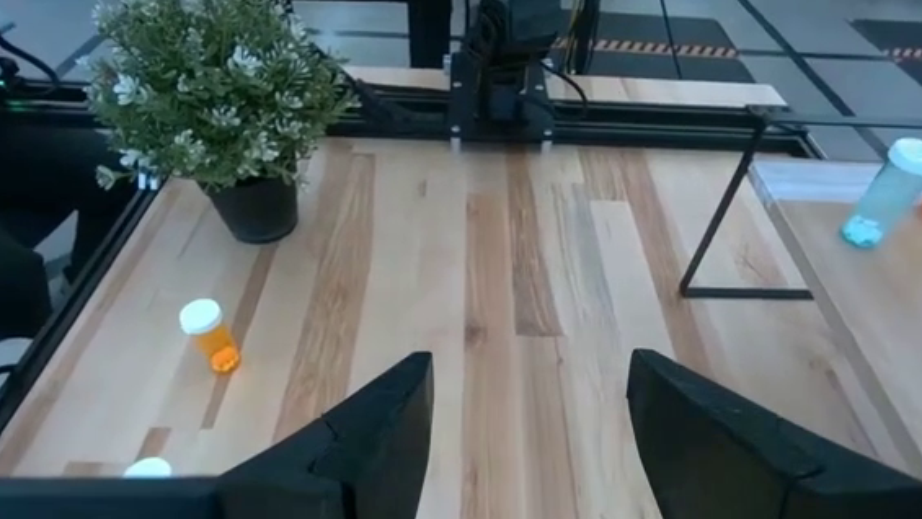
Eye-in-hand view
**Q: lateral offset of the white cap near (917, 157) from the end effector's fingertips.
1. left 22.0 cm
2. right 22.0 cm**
2. right 22.0 cm

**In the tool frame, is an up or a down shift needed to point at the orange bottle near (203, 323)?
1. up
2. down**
2. down

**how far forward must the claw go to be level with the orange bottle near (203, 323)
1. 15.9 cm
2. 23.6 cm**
2. 23.6 cm

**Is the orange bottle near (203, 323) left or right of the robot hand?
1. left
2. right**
1. left

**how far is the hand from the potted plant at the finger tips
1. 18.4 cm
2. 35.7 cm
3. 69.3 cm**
2. 35.7 cm

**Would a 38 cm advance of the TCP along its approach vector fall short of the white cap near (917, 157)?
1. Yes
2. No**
2. No

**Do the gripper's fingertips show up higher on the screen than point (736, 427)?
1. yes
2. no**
1. yes

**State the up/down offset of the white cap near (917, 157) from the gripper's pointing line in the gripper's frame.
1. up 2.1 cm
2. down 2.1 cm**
1. up 2.1 cm

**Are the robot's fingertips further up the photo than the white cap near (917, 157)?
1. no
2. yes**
1. no

